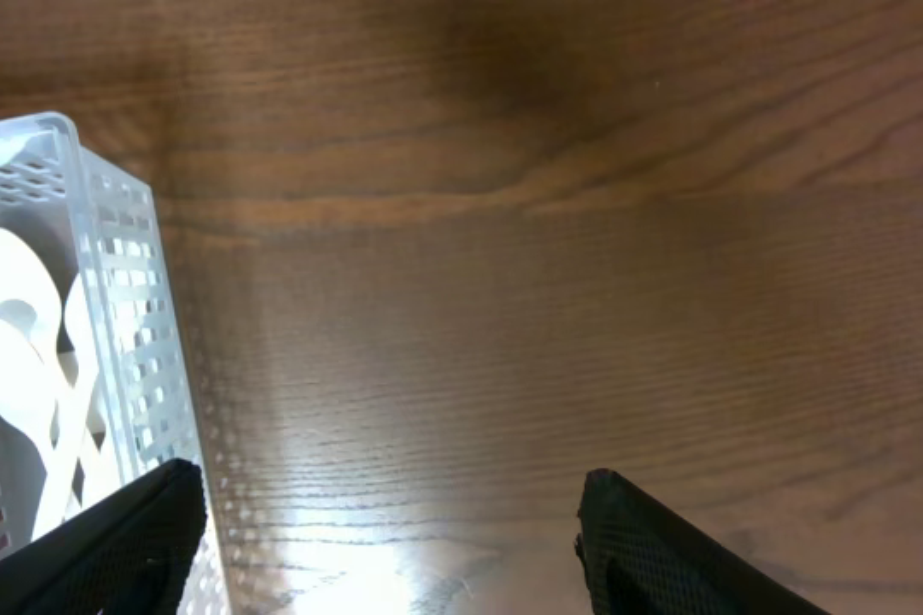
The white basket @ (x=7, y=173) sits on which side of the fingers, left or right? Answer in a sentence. Aligning the TCP with the white basket @ (x=7, y=173) requires a shift to the left.
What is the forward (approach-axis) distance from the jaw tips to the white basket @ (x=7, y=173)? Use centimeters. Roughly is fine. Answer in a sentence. The forward offset of the white basket @ (x=7, y=173) from the gripper's fingertips along the tool axis is 16 cm.
